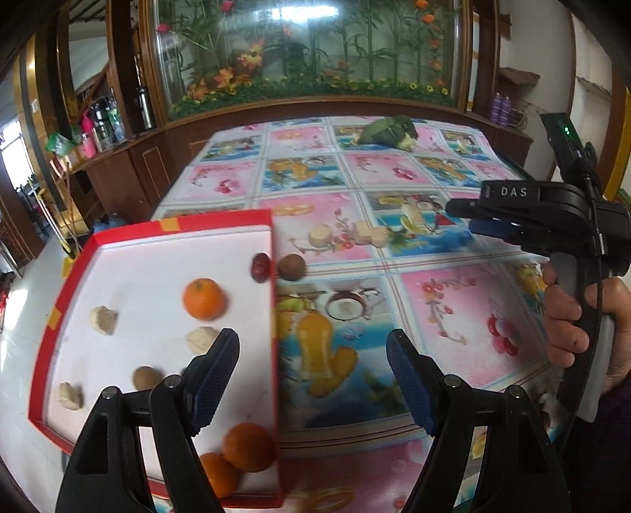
* **depth reading for pixel (182,126):** 104.9 cm.
* **pixel (242,143) camera range:** 49.5 cm.
* **pixel (294,266) distance from pixel (209,290):** 7.6 cm.
* **pixel (209,290) observed depth:** 17.8 cm.
